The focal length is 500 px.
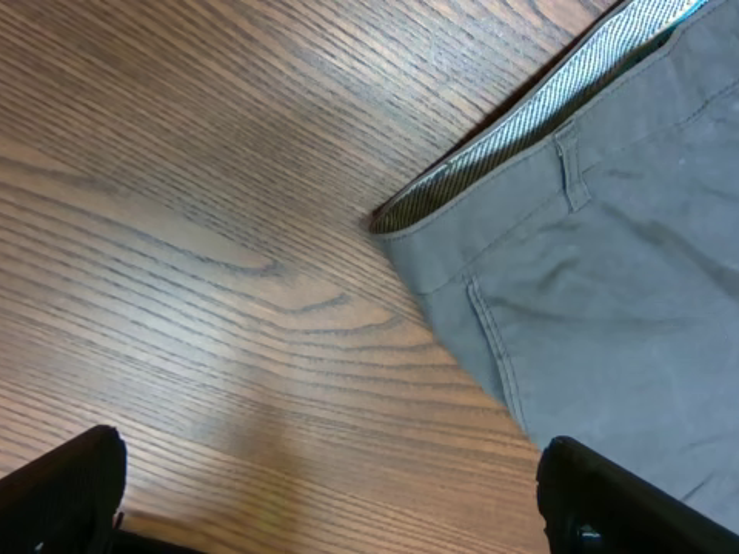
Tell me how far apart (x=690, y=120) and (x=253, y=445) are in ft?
0.913

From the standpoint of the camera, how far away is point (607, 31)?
217mm

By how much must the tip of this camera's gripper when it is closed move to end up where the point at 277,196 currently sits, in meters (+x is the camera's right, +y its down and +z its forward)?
(-0.034, -0.071, 0.131)

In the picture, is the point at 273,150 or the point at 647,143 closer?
the point at 273,150

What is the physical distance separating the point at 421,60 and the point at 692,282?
0.629 feet

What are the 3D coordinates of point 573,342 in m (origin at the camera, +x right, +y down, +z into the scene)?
(0.113, 0.036, 0.286)

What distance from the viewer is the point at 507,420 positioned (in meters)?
0.304

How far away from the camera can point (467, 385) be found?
28.8 cm

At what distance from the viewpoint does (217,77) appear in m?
0.201

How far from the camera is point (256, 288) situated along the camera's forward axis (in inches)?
9.58

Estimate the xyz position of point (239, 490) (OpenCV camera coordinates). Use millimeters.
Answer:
(-79, 130, 298)

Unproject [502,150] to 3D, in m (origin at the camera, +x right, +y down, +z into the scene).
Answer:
(0.060, -0.058, 0.232)

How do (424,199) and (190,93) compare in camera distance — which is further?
(424,199)

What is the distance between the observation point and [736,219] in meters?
0.268

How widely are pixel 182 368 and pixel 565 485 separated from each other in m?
0.214

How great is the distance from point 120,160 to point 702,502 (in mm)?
427

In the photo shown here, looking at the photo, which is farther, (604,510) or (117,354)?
(117,354)

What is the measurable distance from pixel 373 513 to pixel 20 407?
21.7 centimetres

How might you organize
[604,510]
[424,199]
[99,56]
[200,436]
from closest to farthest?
[604,510] < [99,56] < [424,199] < [200,436]

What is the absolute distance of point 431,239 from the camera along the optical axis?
9.71 inches

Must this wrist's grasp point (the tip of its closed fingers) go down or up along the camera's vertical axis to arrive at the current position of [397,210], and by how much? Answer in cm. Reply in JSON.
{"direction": "up", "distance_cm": 6.5}

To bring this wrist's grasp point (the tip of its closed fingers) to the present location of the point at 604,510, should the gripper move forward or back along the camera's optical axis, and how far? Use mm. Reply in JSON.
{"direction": "back", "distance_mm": 18}

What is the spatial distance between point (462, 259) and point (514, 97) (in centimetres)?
7.8

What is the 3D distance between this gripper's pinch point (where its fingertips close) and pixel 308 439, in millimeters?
205

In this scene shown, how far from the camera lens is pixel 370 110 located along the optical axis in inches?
8.51

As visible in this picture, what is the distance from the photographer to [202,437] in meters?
0.277

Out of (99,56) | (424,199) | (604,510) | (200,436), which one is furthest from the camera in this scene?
(200,436)
